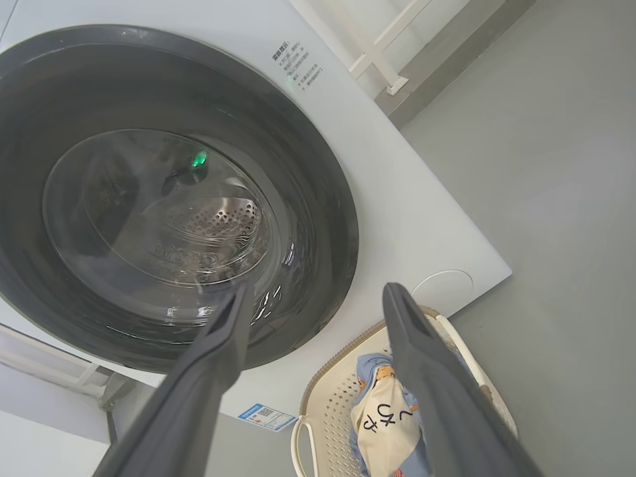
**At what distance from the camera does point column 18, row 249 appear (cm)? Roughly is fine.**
38 cm

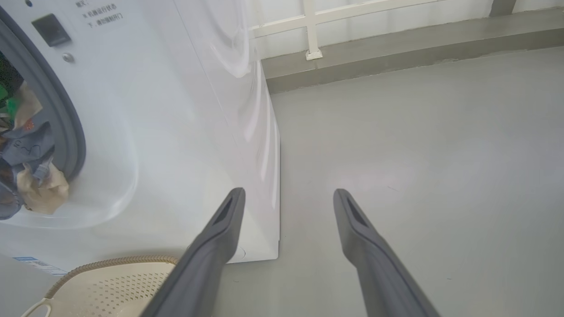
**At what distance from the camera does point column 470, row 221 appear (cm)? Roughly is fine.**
45 cm

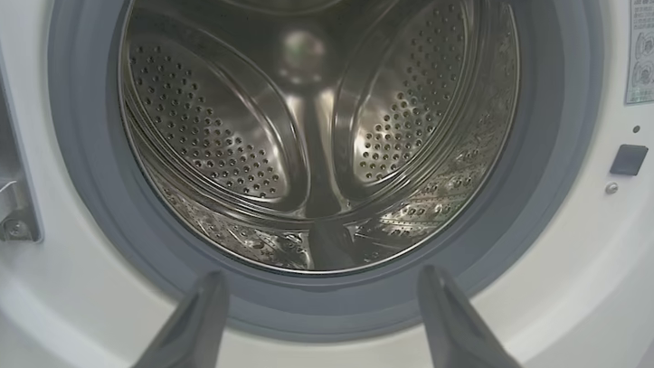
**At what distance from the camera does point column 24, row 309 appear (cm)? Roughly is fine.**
28 cm

